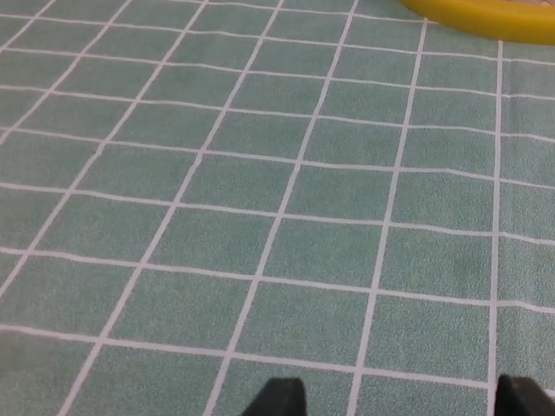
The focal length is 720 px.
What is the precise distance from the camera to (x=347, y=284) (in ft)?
0.932

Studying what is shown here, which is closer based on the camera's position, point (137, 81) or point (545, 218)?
point (545, 218)

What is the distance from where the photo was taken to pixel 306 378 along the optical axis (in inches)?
9.86

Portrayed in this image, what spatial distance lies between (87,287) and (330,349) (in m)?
0.099

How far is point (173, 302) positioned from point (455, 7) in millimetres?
266

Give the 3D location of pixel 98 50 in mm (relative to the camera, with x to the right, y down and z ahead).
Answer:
(-101, -89, 435)

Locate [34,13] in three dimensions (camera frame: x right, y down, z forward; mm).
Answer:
(-147, -119, 476)

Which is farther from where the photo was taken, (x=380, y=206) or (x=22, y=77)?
(x=22, y=77)

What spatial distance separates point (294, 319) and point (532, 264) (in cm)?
10.1

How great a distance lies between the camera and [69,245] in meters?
0.310

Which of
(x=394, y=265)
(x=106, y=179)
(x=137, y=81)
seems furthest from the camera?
(x=137, y=81)

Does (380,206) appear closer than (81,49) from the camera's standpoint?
Yes

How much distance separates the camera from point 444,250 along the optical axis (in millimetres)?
295

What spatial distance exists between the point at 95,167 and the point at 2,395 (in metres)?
0.126

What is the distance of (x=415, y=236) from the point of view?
303 mm

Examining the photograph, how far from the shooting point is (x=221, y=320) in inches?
10.78

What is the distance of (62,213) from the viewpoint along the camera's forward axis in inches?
12.83

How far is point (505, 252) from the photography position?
11.51 inches

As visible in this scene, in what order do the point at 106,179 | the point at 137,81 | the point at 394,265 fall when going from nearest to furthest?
the point at 394,265 → the point at 106,179 → the point at 137,81

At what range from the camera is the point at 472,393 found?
24.1cm

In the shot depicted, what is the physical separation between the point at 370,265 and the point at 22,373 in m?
0.132

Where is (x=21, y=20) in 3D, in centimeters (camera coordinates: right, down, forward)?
(-15.3, -11.3, 46.8)

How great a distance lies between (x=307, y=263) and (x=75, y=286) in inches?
3.53
